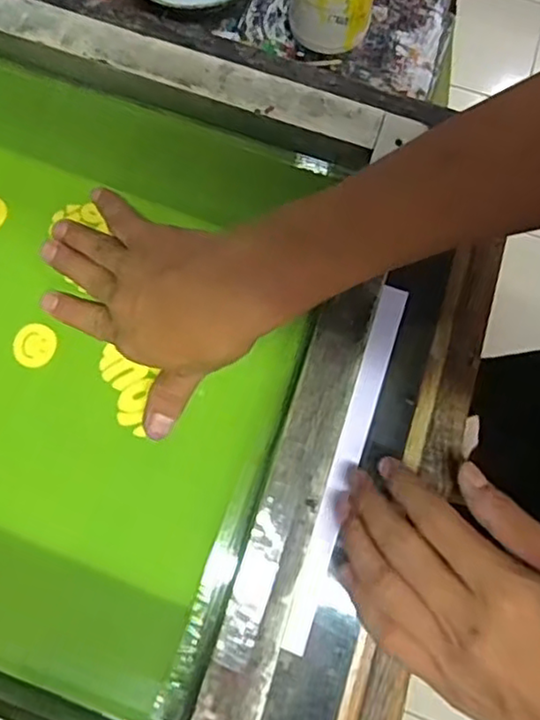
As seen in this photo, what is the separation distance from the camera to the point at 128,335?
0.375 meters

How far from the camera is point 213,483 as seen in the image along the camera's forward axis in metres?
0.431

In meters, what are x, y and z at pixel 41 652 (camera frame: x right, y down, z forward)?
(-0.123, 0.148, 0.414)

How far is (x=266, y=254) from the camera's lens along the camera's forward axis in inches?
12.55

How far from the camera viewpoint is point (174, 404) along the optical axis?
1.360 ft

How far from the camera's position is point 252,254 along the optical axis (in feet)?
1.055

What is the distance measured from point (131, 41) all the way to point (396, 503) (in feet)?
1.085

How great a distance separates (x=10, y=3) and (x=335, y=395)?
34.4 cm

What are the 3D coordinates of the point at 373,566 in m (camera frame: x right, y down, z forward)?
(0.053, 0.096, 0.368)

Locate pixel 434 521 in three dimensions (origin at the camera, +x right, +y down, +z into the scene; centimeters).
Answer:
(8.1, 7.2, 35.3)

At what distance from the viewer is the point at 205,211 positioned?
0.442m

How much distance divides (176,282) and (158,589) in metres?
0.181

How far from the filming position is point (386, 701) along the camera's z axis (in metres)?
0.421

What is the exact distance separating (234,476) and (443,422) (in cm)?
13.4

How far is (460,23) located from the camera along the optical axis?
147.1 centimetres

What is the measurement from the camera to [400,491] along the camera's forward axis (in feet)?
1.243

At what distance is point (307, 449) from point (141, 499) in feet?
0.363

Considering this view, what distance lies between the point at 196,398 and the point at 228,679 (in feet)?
0.475
